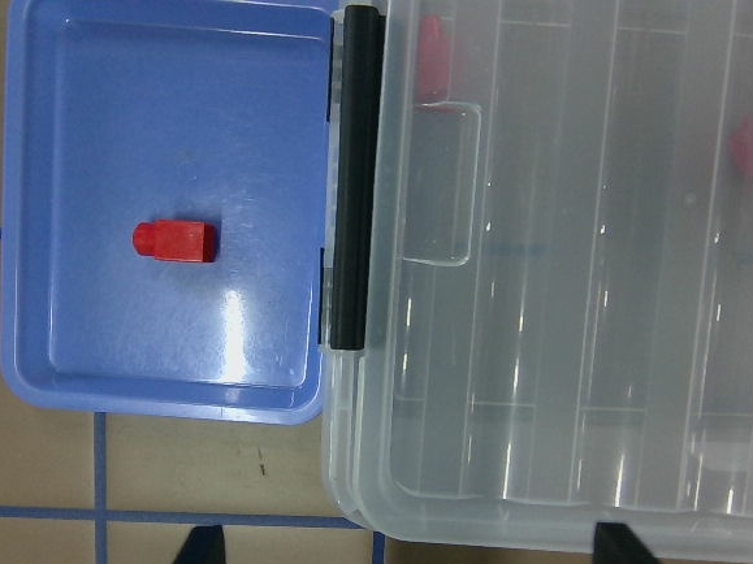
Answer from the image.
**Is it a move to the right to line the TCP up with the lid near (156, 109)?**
No.

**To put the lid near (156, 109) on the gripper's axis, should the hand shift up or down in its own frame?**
It's up in the gripper's frame.

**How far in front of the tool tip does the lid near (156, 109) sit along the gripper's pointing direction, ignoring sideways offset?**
I'd say 342 millimetres.

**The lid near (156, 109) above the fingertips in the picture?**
Yes.

